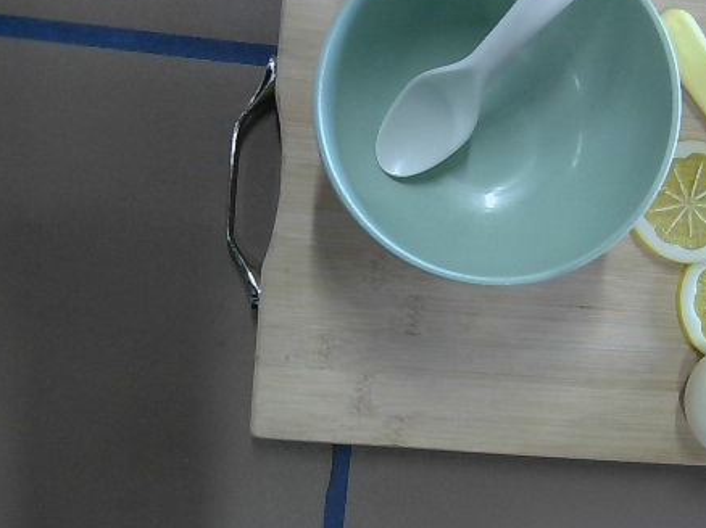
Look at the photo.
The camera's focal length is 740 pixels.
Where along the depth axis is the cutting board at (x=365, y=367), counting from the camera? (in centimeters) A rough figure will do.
Maybe 35 cm.

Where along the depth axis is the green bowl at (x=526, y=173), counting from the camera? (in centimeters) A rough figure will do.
Maybe 33 cm.

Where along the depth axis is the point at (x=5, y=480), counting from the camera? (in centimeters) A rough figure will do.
Maybe 35 cm.

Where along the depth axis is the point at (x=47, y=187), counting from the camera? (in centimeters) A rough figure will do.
Maybe 35 cm.

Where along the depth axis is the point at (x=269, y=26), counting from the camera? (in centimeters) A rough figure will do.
Maybe 35 cm.

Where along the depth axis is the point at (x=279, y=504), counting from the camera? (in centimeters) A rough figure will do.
Maybe 36 cm.

